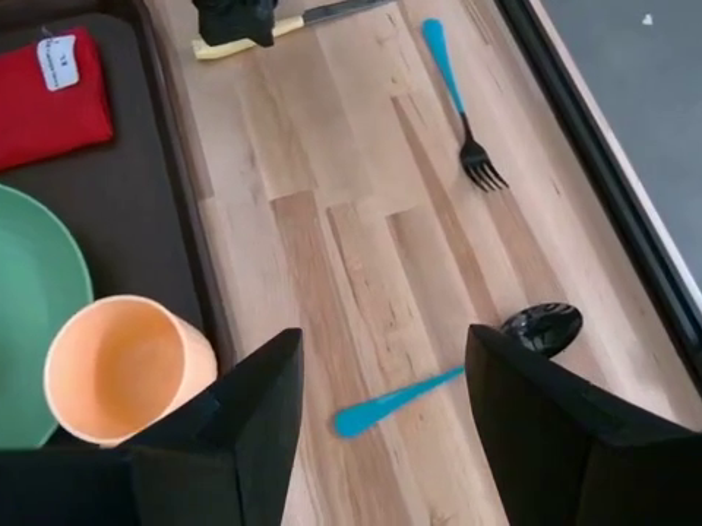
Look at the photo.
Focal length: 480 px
The fork at pixel (480,170), relative to the gripper: left side or right side?
right

Give the straight-line distance between the spoon at pixel (544,326) and the tool tip. (in centimetres) Number only.
28.8

The fork at pixel (480,170) — how far ahead of the fingertips along the approach axis? (in centimetres) Number only.
32.5

